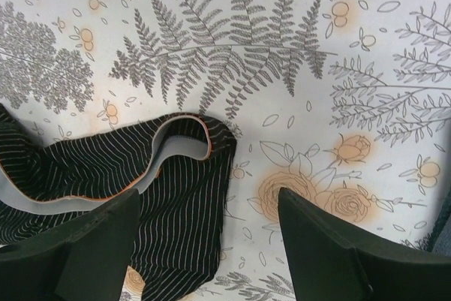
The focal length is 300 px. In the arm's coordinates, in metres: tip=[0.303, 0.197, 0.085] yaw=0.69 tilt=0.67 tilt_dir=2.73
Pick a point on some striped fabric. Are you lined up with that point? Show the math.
Striped fabric: pixel (175, 258)
Going straight down, the gripper lands at: (243, 157)
Offset right in the image ≈ -0.047 m
Offset up in the image ≈ -0.082 m
Image right, in the arm's axes = (cos(yaw), sin(yaw)) = (cos(0.69), sin(0.69)) = (0.771, 0.637)
Image up, in the arm's axes = (-sin(yaw), cos(yaw)) = (-0.637, 0.771)
Move = offset right · image right + offset up · image up = -0.047 · (0.771, 0.637) + (-0.082) · (-0.637, 0.771) = (0.016, -0.093) m
Target = tip + move = (0.303, 0.197) + (0.016, -0.093) = (0.319, 0.104) m
Distance to move = √(0.016² + (-0.093)²) = 0.094 m
Lined up (within 0.02 m)? 0.094 ≥ 0.02, so no
